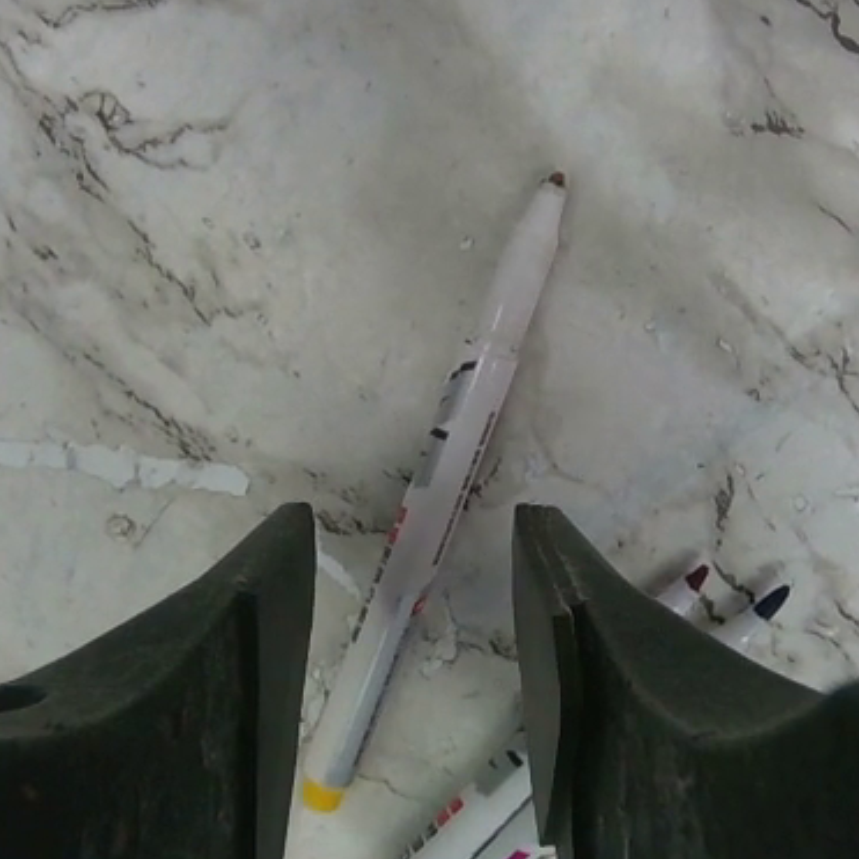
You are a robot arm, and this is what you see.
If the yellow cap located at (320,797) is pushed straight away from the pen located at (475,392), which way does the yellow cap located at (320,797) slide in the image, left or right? Left
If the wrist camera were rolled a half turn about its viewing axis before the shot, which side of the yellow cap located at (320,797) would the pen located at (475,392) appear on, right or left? Left
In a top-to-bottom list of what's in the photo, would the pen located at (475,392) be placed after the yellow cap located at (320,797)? No
